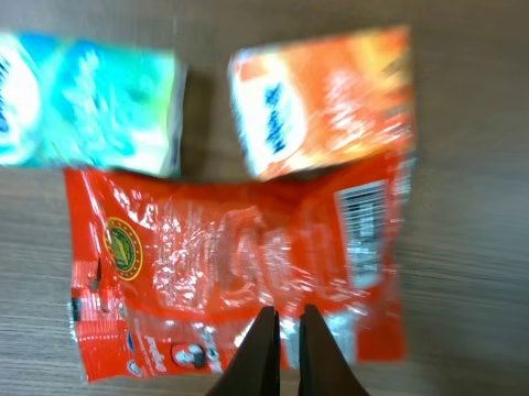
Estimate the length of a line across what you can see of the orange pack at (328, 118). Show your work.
Physical size ~ 4.8 cm
Endpoints: (316, 40), (335, 163)
Apparent size = sqrt((335 - 316)**2 + (163 - 40)**2) = 124 px
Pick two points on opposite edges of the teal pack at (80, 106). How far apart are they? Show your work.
Physical size ~ 4.9 cm
Endpoints: (77, 166), (85, 40)
Apparent size = sqrt((85 - 77)**2 + (166 - 40)**2) = 126 px
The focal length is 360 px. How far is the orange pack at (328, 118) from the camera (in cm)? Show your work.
Depth = focal length * physical size / apparent size = 360 * 4.8 / 124 = 13.9 cm
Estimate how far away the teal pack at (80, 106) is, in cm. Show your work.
Depth = focal length * physical size / apparent size = 360 * 4.9 / 126 = 14.0 cm
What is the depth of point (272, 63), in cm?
13.9
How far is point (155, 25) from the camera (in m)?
0.161
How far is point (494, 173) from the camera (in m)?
0.180
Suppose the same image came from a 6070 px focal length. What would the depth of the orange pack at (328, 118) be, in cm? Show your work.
Depth = focal length * physical size / apparent size = 6070 * 4.8 / 124 = 235.0 cm
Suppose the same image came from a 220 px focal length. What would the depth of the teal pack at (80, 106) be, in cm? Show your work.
Depth = focal length * physical size / apparent size = 220 * 4.9 / 126 = 8.6 cm
